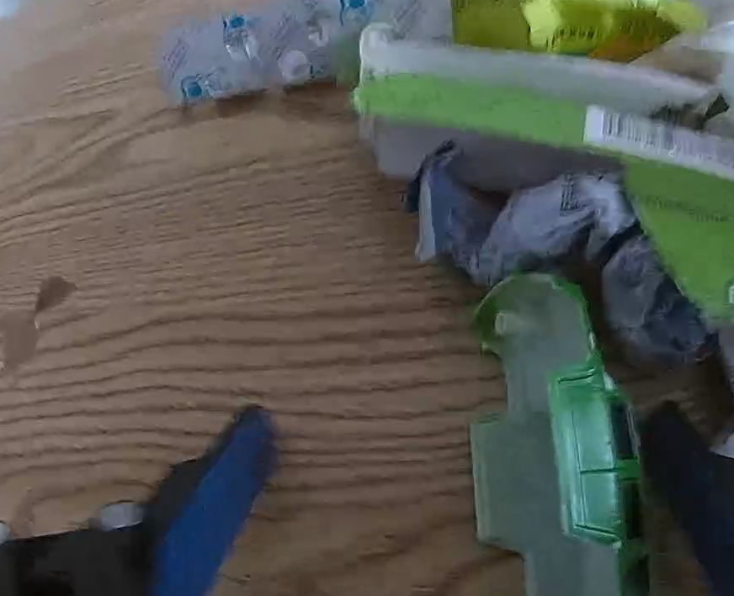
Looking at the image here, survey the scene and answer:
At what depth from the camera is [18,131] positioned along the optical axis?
0.696 ft

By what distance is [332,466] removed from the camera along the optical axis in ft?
0.398

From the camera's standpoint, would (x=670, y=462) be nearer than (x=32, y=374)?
Yes

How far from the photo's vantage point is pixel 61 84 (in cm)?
22.4

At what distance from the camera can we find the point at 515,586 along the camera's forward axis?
10.1 cm

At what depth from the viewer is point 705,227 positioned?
3.34 inches

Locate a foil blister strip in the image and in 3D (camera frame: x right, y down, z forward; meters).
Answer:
[283,39], at (-0.032, -0.089, 0.163)

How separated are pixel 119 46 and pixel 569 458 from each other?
0.274 metres

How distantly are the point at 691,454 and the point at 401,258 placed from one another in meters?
0.091

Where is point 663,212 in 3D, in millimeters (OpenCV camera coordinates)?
(58, -17, 88)

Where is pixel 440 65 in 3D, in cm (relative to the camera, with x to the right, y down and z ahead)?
(1.7, -5.7, 11.6)

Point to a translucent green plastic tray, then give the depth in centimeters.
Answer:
[561,481], 7.9 centimeters

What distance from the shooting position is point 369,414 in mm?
125

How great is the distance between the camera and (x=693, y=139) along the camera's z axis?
0.093 metres

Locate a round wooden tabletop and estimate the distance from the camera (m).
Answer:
(132, 246), 0.162 m

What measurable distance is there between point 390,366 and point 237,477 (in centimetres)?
4.9

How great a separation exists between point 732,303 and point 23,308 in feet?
0.687

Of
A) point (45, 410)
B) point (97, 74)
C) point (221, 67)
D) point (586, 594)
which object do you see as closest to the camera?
point (586, 594)

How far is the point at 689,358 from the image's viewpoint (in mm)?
115

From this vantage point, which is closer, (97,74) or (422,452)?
(422,452)

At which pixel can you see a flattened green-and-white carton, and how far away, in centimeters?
(586,118), 10.0 centimeters
